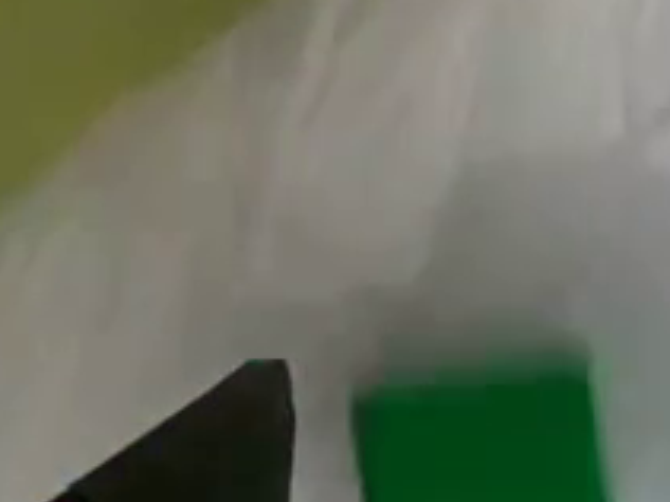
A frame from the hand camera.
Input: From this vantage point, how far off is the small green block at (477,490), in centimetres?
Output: 12.8
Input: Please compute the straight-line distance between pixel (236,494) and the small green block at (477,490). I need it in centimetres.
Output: 5.2
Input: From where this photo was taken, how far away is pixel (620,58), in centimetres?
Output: 14.8
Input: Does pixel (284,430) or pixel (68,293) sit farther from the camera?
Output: pixel (68,293)
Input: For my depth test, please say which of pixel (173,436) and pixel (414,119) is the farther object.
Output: pixel (414,119)
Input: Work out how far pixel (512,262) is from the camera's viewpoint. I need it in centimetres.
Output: 15.1
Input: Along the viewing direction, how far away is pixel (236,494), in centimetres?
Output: 8.4
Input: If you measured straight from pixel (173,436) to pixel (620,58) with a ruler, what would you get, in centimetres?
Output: 9.3
